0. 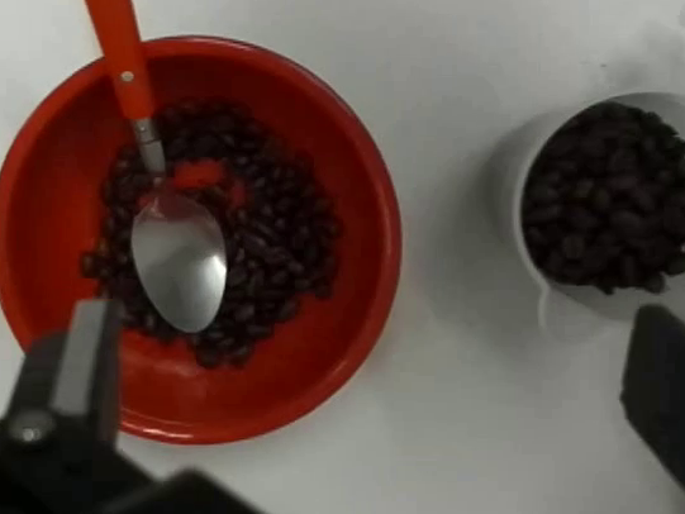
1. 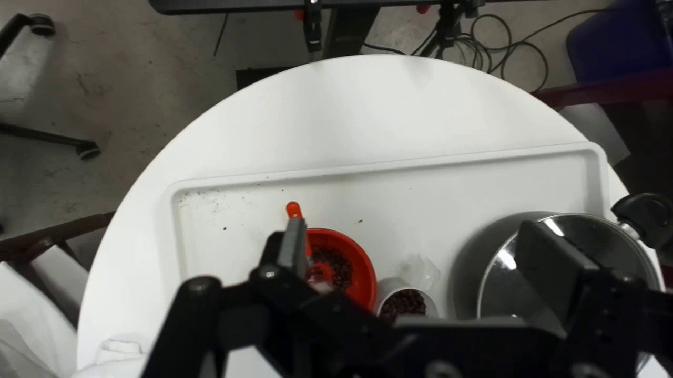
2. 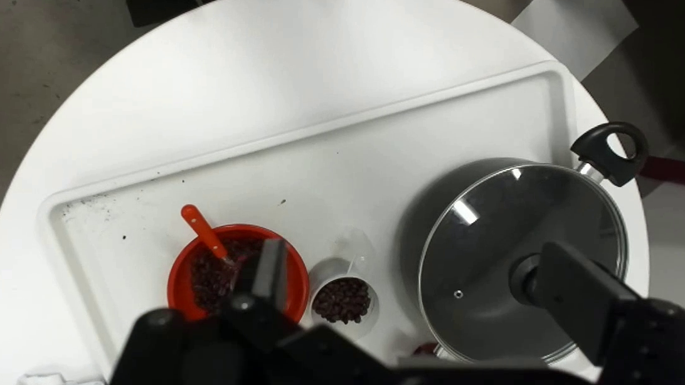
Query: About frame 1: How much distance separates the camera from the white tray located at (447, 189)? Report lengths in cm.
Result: About 58.3 cm from the camera.
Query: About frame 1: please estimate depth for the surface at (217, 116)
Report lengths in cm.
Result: 55.1 cm, roughly.
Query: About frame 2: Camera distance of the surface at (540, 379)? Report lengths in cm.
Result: It's 9.5 cm away.
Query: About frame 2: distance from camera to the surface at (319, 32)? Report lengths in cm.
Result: I'd estimate 54.2 cm.
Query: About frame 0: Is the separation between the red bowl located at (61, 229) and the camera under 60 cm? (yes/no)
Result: Yes.
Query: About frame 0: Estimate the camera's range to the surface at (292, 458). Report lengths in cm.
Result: Around 42.2 cm.
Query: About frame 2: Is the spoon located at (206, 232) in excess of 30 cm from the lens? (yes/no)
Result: Yes.
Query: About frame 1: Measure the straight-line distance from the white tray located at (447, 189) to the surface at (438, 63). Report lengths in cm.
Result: Somewhere around 19.2 cm.
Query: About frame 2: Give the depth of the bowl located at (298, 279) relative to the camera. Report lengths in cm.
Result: The depth is 53.8 cm.
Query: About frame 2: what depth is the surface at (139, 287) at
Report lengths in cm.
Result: It's about 55.7 cm away.
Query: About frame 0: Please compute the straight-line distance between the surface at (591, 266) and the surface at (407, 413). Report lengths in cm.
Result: 10.8 cm or so.
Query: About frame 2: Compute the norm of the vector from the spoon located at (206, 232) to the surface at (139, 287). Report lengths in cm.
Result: Around 15.2 cm, point to point.
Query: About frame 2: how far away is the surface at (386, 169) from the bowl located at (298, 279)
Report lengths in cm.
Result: Around 17.5 cm.
